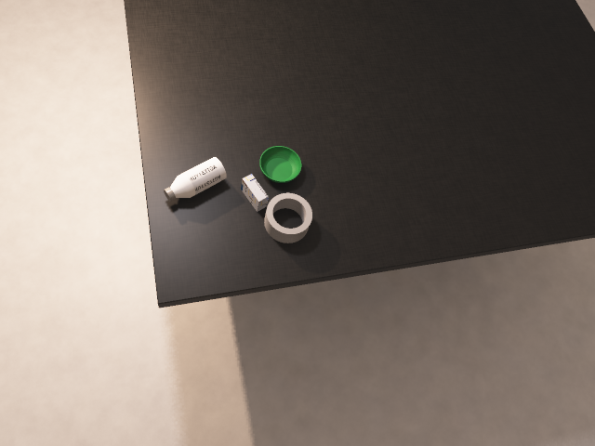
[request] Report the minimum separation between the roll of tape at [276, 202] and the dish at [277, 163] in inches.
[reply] 1.7 in
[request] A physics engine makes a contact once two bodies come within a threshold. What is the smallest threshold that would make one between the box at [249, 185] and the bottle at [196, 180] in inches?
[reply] 1.5 in
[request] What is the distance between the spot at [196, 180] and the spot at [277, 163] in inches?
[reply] 8.5 in
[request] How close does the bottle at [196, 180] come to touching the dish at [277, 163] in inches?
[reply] 3.3 in
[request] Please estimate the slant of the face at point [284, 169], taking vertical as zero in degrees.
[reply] 90°
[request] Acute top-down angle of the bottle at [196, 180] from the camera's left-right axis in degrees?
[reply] 37°
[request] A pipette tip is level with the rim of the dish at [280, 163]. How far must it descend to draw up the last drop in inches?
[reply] 1.0 in
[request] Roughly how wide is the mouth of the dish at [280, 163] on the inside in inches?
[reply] 3.8 in
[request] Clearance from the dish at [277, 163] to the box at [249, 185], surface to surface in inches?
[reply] 1.4 in
